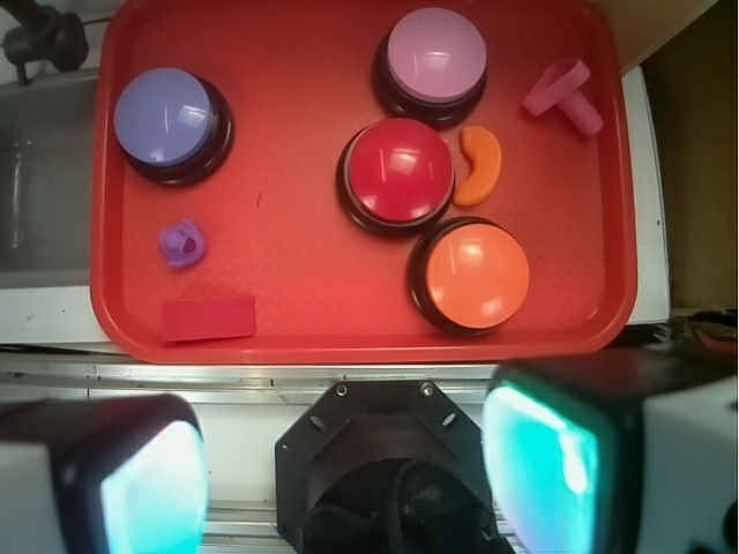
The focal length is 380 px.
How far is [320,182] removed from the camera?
11.24 inches

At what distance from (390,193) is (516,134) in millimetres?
122

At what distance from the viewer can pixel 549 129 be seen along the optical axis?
291 mm

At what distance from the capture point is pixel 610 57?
27.6cm

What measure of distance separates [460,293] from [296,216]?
5.14 inches

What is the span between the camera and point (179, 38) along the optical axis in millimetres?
287

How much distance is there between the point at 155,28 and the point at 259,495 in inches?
14.69

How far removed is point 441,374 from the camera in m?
0.277

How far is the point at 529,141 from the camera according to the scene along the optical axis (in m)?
0.290

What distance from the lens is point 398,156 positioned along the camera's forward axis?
0.251 metres

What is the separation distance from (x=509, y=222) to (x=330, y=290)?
0.477 feet

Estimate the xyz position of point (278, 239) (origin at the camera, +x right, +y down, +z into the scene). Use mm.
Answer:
(-53, -32, 283)

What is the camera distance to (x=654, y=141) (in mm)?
299

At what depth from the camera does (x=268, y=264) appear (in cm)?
28.2

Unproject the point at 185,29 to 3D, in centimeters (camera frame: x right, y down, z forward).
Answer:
(-13.2, -20.1, 28.7)

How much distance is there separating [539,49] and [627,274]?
0.630 ft

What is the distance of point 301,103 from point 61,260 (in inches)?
8.83

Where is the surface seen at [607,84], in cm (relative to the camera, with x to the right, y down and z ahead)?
(20.0, -15.4, 27.8)
